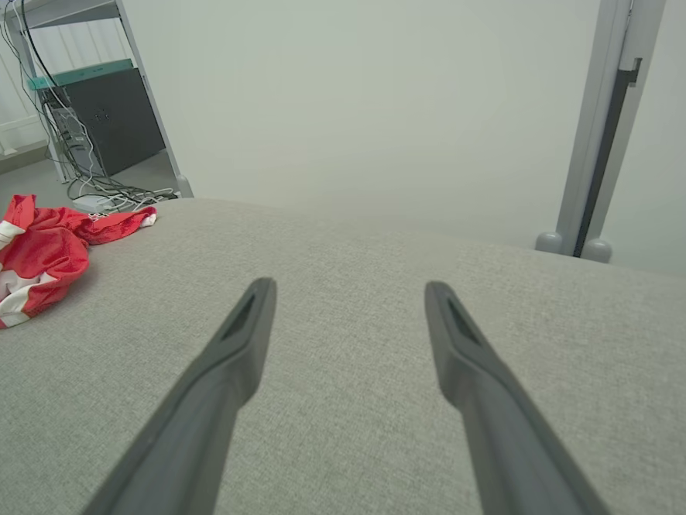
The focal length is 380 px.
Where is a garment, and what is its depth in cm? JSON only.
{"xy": [32, 260], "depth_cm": 34.5}
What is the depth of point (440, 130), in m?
0.63
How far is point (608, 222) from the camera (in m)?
0.57
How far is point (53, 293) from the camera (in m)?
0.35
